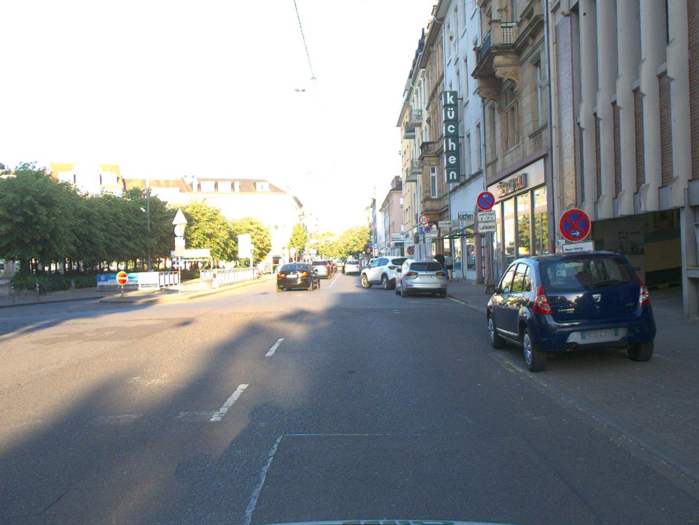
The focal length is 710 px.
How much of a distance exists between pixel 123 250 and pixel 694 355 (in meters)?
55.7

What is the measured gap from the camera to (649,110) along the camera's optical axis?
1493 cm

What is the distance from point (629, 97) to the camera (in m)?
16.2

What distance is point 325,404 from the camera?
7.51 m

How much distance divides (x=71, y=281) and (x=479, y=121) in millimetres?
32411

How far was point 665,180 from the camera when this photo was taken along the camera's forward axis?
48.9ft

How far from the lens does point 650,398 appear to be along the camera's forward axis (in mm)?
7519

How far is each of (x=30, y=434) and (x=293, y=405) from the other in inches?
99.7

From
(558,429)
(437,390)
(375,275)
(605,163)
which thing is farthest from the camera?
(375,275)

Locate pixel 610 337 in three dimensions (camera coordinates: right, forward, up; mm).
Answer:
(3392, 9115, -928)

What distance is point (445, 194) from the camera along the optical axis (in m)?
46.1

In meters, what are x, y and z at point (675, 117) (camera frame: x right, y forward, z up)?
(6.40, 13.74, 2.70)

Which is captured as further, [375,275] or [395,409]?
[375,275]

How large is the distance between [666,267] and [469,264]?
21.3 meters

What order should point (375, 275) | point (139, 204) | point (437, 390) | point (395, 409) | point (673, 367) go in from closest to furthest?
point (395, 409) < point (437, 390) < point (673, 367) < point (375, 275) < point (139, 204)

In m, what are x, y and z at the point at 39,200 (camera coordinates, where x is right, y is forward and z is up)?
(-17.96, 41.25, 3.42)

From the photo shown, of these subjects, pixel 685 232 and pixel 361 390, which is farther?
pixel 685 232

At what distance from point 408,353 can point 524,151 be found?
643 inches

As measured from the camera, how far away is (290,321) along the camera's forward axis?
17.8 metres

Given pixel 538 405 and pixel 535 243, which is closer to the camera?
pixel 538 405

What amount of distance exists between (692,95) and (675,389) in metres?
7.97

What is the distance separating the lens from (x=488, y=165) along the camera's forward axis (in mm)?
32186

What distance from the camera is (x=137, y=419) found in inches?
277
